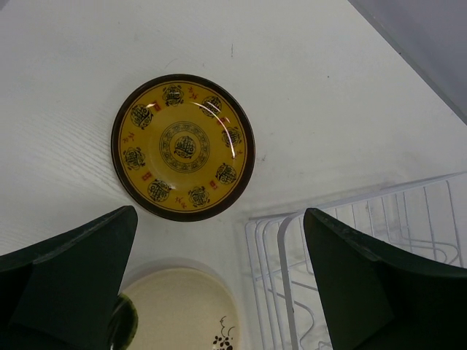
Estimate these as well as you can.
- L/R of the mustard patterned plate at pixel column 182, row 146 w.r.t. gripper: left
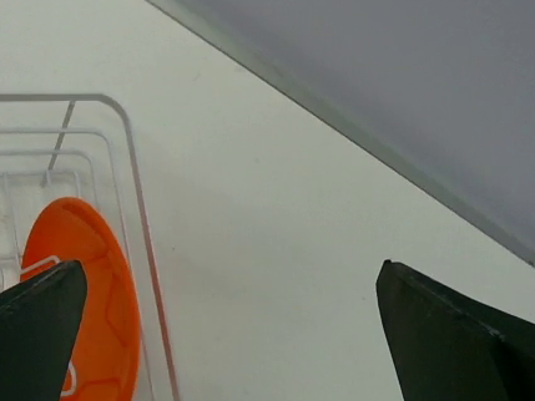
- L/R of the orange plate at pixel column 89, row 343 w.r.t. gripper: left
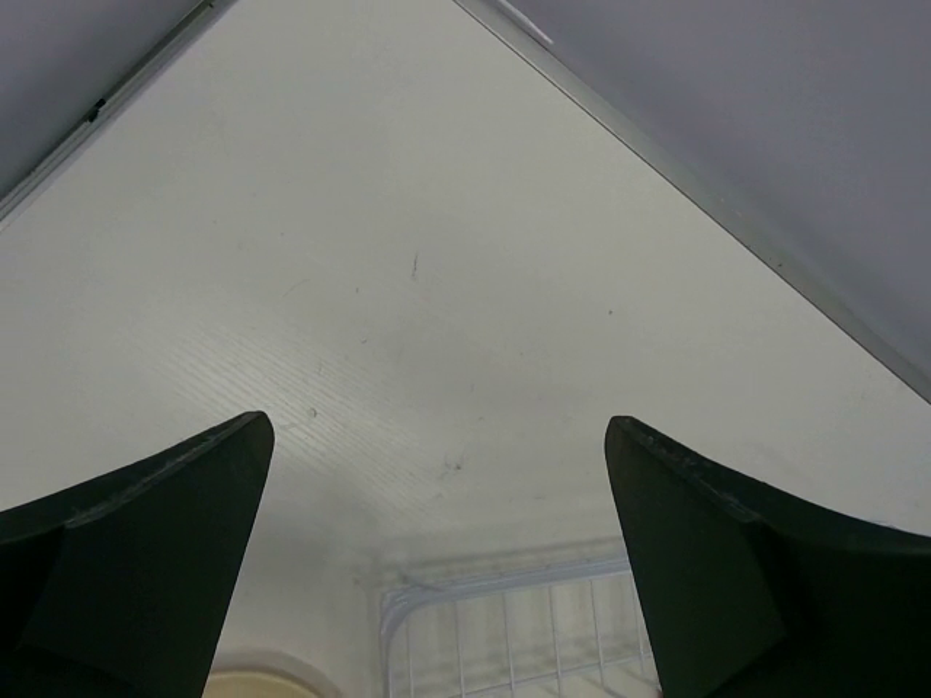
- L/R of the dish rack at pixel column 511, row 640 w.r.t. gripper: right
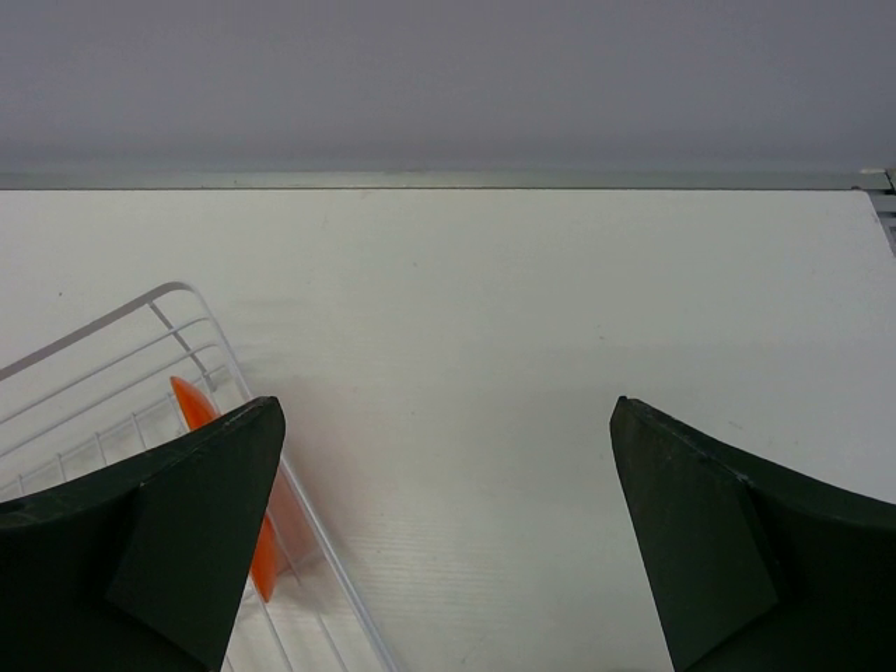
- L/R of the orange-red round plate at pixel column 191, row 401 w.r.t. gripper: left
